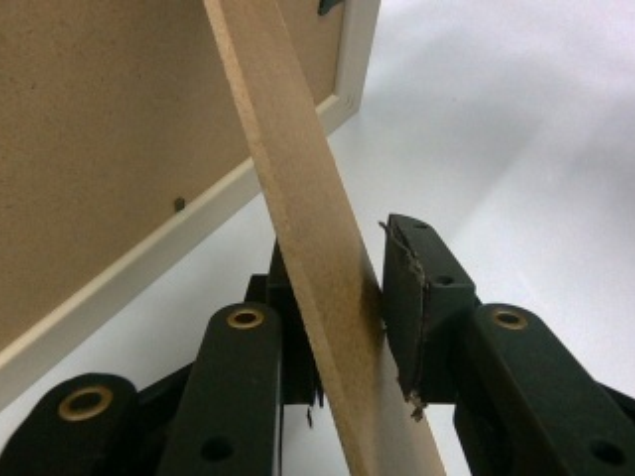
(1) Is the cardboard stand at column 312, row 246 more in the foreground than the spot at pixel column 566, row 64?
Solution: Yes.
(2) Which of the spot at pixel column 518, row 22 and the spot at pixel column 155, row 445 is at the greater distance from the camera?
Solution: Between the spot at pixel column 518, row 22 and the spot at pixel column 155, row 445, the object deeper in the scene is the spot at pixel column 518, row 22.
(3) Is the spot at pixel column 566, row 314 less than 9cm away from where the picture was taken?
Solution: No.
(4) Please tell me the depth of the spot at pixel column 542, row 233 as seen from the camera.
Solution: The depth of the spot at pixel column 542, row 233 is 20.8cm.
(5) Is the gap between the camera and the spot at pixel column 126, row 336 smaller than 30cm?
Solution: Yes.
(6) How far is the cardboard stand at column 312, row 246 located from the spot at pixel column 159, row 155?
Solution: Going straight from the cardboard stand at column 312, row 246 to the spot at pixel column 159, row 155 covers 10.0cm.
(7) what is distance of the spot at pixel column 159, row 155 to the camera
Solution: From the lens, the spot at pixel column 159, row 155 is about 15.2cm away.
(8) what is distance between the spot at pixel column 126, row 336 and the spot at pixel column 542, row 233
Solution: distance from the spot at pixel column 126, row 336 to the spot at pixel column 542, row 233 is roughly 19.3cm
